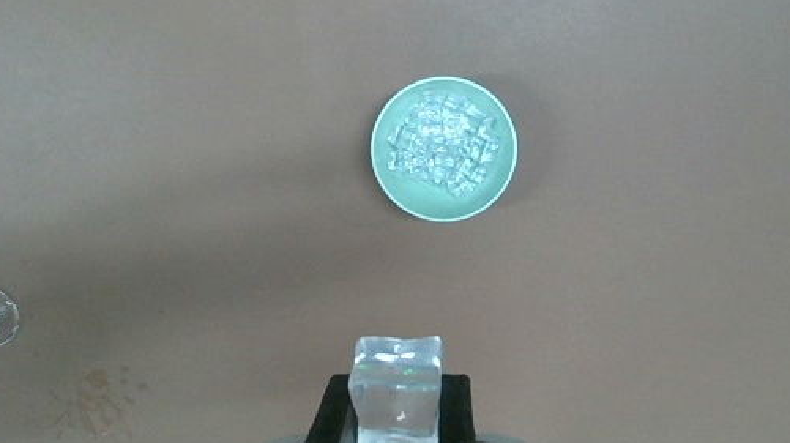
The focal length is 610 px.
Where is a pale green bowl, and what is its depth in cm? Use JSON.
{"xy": [426, 201], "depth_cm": 59.3}
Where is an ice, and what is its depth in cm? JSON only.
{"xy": [395, 382], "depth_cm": 14.8}
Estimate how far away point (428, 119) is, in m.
0.579
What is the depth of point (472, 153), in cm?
58.6
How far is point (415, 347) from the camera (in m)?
0.172
